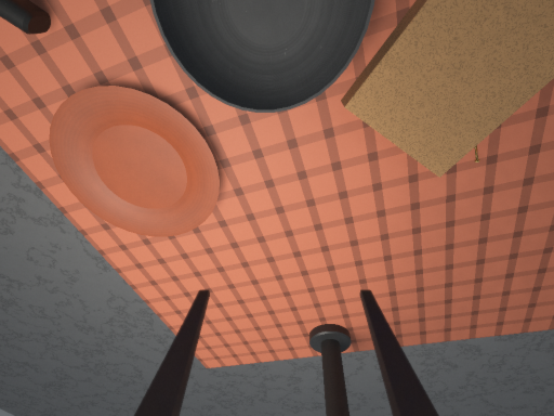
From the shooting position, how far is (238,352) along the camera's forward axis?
0.682 m

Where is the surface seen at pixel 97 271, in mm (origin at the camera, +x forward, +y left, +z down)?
(1834, 1184, 418)

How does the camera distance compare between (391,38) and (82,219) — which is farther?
(82,219)

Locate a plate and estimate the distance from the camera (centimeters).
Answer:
(134, 160), 39.0 centimeters

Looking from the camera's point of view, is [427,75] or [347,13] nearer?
[347,13]

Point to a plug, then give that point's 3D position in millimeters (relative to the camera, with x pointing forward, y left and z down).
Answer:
[25, 15], at (271, 246, -188)

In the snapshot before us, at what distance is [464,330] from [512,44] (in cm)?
54.8

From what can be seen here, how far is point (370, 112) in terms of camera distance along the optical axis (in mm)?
308

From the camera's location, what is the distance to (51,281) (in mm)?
1919

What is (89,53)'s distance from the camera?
31.9 centimetres

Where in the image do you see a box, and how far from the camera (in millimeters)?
[454,75], 283 millimeters

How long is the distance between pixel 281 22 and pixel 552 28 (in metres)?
0.253

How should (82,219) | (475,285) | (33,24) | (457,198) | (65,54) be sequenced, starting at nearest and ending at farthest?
(33,24) < (65,54) < (457,198) < (82,219) < (475,285)

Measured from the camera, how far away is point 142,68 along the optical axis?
32.5cm

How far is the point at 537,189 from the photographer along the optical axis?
1.268 feet

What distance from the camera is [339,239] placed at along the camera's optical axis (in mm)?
458

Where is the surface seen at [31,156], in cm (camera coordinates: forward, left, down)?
(39.9, 35.3, -7.4)

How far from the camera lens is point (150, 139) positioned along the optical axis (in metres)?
0.370

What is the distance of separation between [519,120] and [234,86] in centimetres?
34.3

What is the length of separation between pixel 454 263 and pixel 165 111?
1.670 feet
